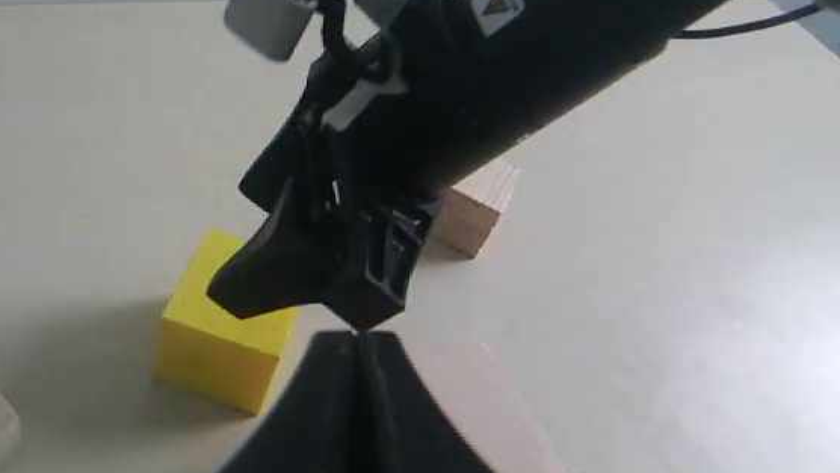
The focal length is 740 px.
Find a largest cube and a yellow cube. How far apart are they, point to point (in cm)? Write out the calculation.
Largest cube: at (508, 425), depth ~ 33.3 cm
Yellow cube: at (222, 328), depth ~ 35.4 cm
Difference across the image ~ 13.7 cm
Depth difference = 35.4 - 33.3 = 2.1 cm
Straight-line distance = sqrt(difference across the image**2 + depth difference**2) = sqrt(13.7**2 + 2.1**2) = 13.9 cm
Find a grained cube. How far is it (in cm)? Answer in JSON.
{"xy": [478, 206], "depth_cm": 48.0}
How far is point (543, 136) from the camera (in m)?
0.63
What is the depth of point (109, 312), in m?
0.42
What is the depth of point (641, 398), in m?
0.47
